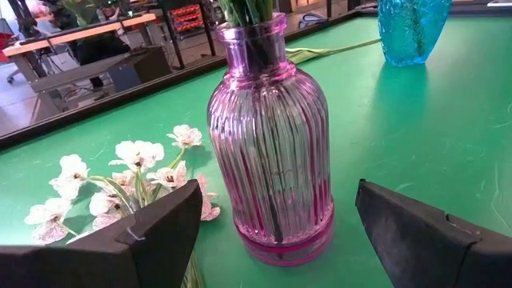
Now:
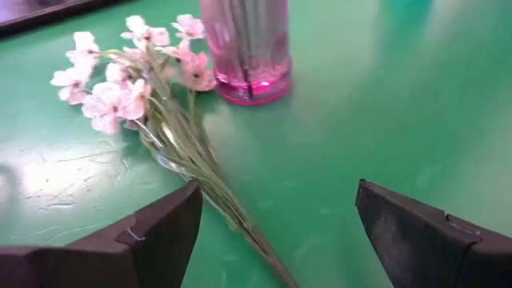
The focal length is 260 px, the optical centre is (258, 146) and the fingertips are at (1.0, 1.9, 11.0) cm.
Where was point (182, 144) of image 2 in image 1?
out of view
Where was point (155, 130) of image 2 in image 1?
out of view
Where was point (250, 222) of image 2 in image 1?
out of view
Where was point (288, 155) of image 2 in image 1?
out of view
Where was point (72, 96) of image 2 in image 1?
[48, 233]
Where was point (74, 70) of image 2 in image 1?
[54, 200]
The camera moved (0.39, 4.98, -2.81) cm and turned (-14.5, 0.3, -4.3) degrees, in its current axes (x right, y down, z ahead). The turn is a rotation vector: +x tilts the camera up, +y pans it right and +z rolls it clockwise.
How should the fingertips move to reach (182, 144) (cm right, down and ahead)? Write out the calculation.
In image 1: out of view, so can't triangulate
Depth by eye ~ 16.5 cm
Right of the camera = (x - centre x) * depth / focal length = (182 - 258) * 16.5 / 260 = -4.8 cm
Down from the camera = (y - centre y) * depth / focal length = (144 - 146) * 16.5 / 260 = -0.1 cm
Offset = (right, down, depth) - fingertips = (-4.8, -0.1, 16.5) - (1.0, 1.9, 11.0) = (-5.8, -2.0, 5.5) cm
Is that point where the fingertips would close? no
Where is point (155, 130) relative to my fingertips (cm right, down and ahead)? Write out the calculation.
In image 1: out of view, so can't triangulate
Depth by eye ~ 17.5 cm
Right of the camera = (x - centre x) * depth / focal length = (155 - 258) * 17.5 / 260 = -6.9 cm
Down from the camera = (y - centre y) * depth / focal length = (130 - 146) * 17.5 / 260 = -1.1 cm
Offset = (right, down, depth) - fingertips = (-6.9, -1.1, 17.5) - (1.0, 1.9, 11.0) = (-7.9, -3.0, 6.5) cm
Is that point where the fingertips would close? no
